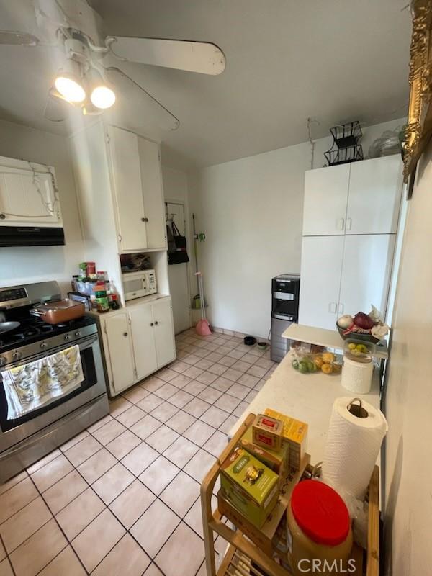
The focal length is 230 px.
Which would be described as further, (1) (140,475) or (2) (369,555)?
(1) (140,475)

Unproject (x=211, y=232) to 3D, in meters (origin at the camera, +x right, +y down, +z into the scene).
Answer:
(-0.07, -0.86, 3.49)

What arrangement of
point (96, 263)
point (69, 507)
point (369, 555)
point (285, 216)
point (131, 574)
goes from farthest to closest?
point (285, 216) > point (96, 263) > point (69, 507) > point (131, 574) > point (369, 555)

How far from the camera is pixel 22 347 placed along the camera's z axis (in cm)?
149

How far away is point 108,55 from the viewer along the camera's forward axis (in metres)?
1.16

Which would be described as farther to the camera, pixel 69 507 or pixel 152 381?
pixel 152 381

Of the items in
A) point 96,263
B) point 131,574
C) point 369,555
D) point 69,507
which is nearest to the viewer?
point 369,555

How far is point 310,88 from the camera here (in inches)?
63.5

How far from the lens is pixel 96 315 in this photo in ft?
6.74

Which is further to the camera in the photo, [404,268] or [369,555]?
[404,268]

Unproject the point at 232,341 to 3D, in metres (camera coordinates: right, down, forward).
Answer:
(0.24, 0.81, 3.42)

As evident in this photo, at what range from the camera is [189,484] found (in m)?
1.44

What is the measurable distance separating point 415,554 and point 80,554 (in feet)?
5.10

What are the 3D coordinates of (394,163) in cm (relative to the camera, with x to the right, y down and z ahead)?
(140, -97, 178)

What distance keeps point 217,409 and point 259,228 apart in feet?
7.21

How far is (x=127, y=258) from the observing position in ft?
8.61

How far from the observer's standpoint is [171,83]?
1507 millimetres

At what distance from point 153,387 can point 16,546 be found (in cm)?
130

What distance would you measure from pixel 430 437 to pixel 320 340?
103cm

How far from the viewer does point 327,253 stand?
2166 millimetres

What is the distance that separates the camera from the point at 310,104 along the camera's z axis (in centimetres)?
179

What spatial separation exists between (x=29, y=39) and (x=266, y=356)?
310 centimetres

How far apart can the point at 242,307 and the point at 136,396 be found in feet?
6.02
